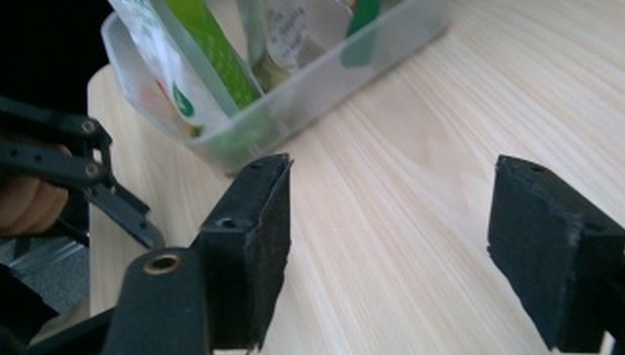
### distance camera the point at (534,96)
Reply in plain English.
That's 25.6 cm.

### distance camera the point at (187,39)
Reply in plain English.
That's 23.5 cm.

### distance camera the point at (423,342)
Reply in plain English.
That's 20.4 cm.

